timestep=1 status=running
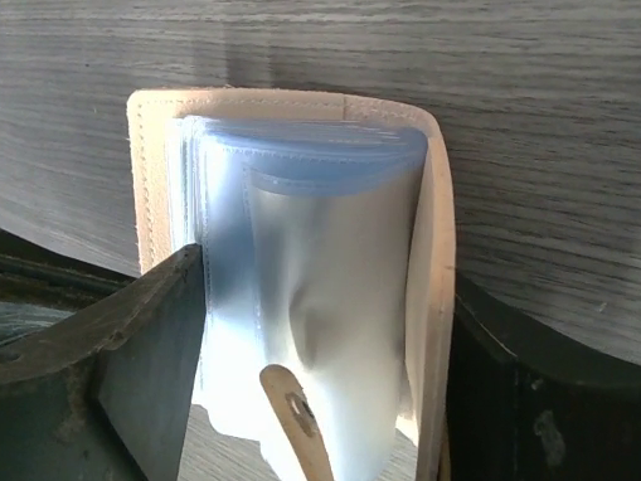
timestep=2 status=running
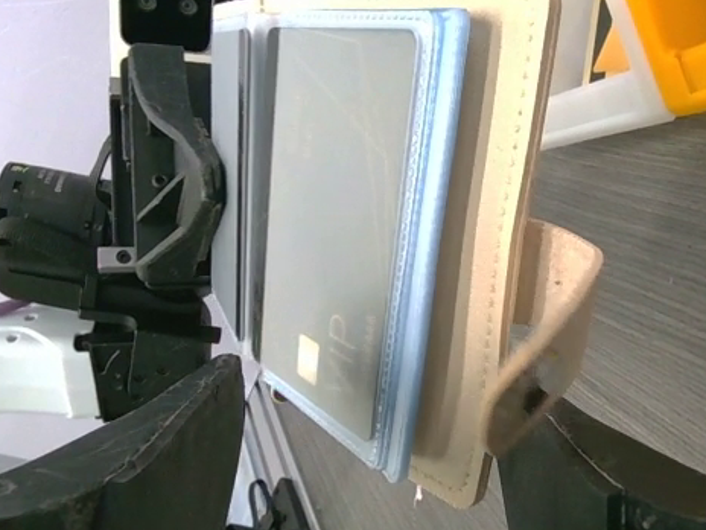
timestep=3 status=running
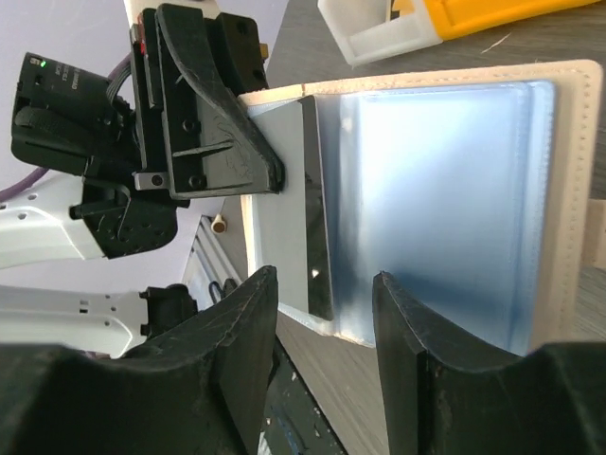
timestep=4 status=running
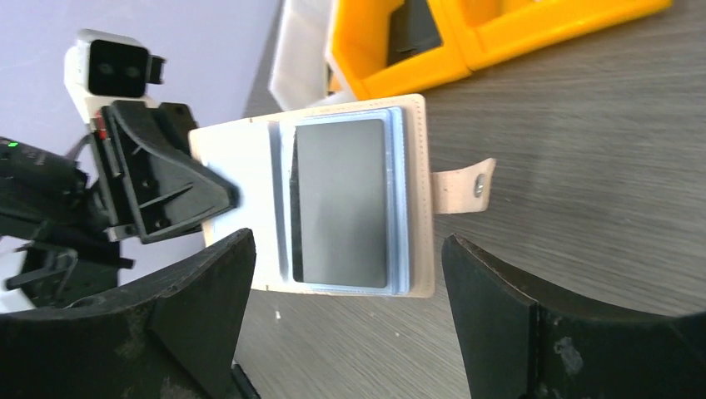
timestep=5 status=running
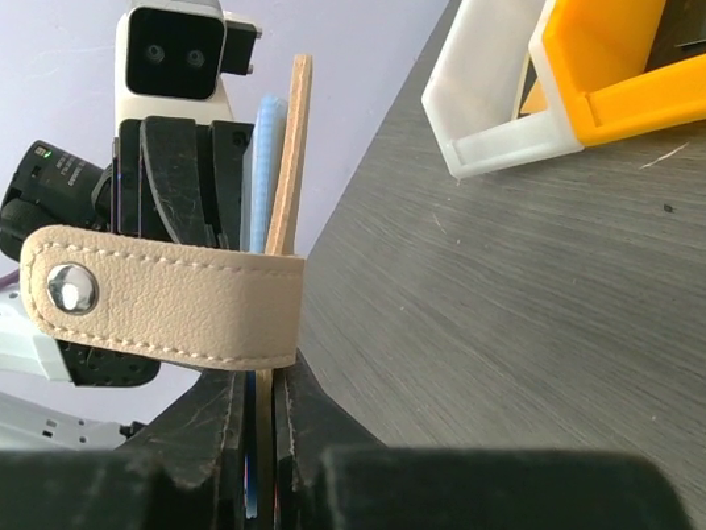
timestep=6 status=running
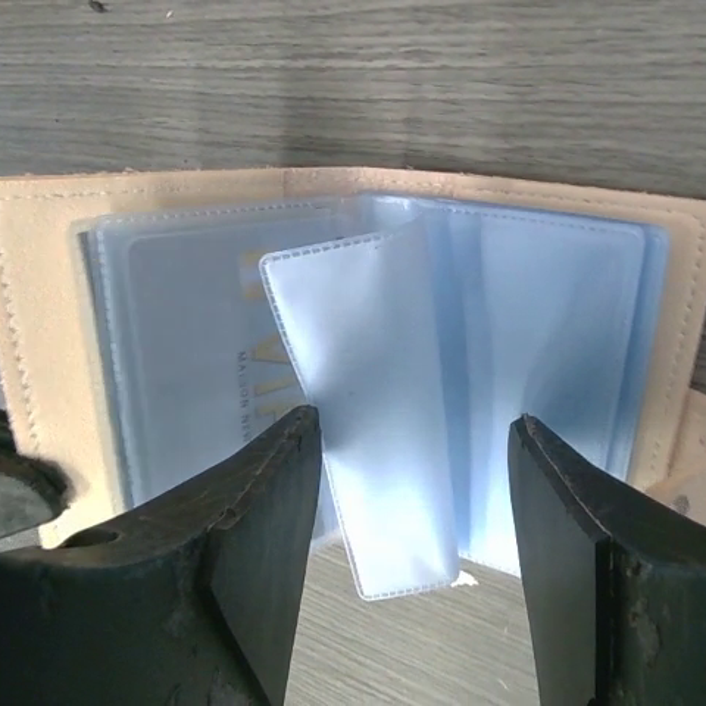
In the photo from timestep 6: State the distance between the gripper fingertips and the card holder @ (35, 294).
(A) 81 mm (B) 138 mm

A

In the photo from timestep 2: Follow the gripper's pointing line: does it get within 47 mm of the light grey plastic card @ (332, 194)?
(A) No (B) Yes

B

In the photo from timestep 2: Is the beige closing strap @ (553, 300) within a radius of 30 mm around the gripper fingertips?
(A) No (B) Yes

A

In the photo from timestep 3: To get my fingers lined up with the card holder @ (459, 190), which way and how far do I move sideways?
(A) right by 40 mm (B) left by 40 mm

A

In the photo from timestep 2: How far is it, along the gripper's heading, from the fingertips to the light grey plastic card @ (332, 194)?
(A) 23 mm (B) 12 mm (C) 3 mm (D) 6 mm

A

